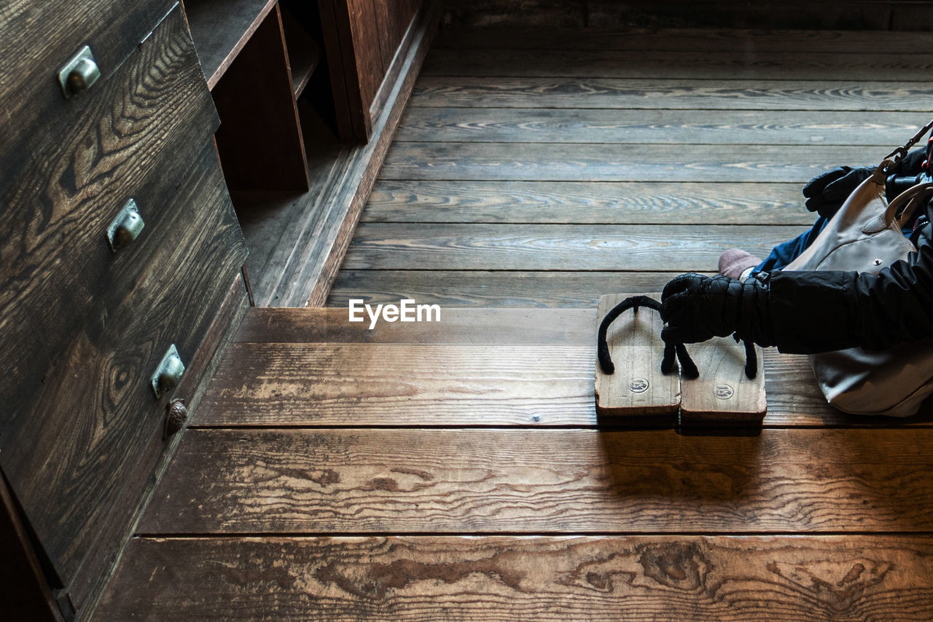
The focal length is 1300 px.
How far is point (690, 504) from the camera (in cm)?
175.0
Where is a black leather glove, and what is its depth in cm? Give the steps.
Pixel: (716, 309)
Edge pixels: (662, 306), (770, 312)
Size in pixels = sqrt((770 - 662)**2 + (312 - 306)**2) = 108 px
Real size ~ 15.0 cm
Depth = focal length * real size / size in pixels = 1300 * 15.0 / 108 = 180.6 cm
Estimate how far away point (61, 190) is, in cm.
160.0
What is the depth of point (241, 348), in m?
2.02
